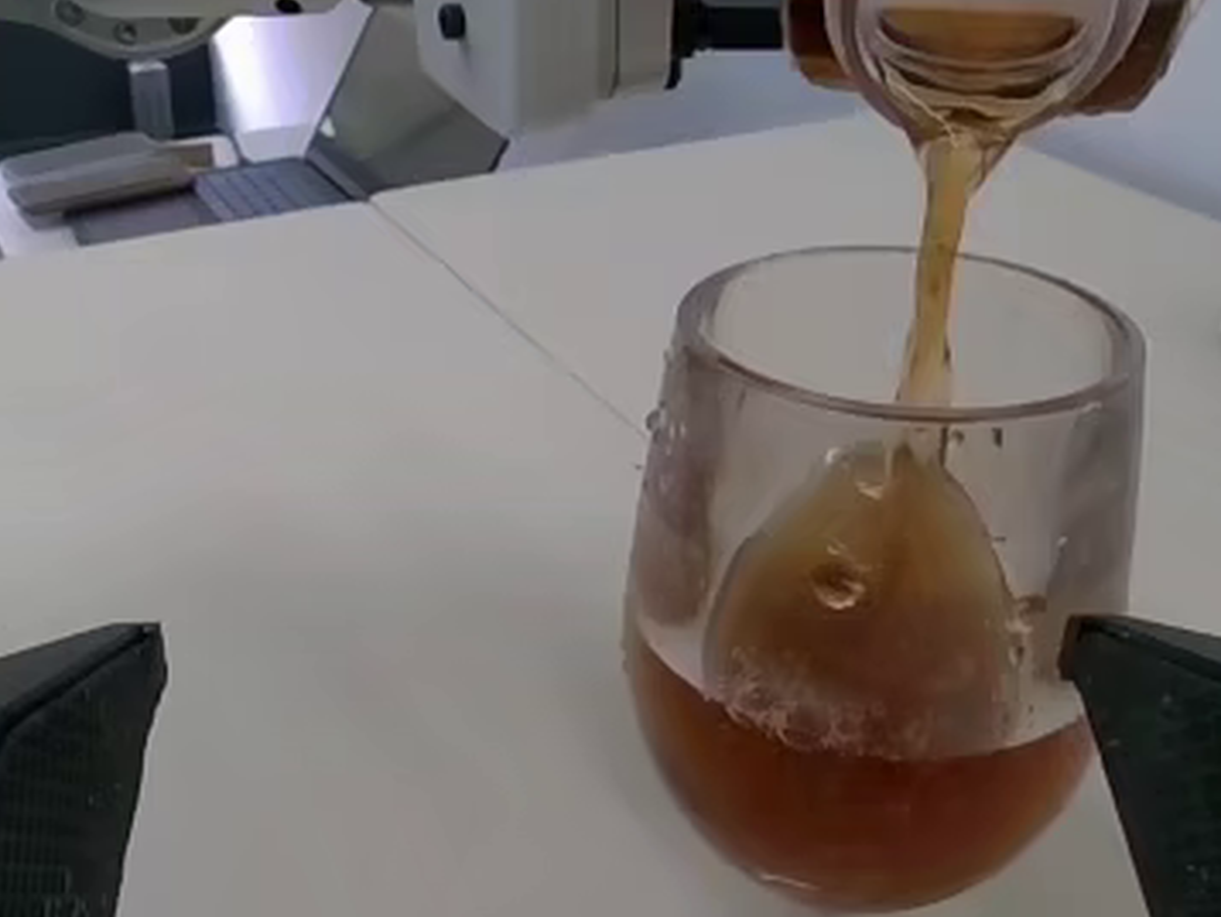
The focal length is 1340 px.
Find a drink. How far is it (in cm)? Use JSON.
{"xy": [863, 781], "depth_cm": 17.3}
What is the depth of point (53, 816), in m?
0.079
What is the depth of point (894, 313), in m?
0.192
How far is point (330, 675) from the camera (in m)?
0.364
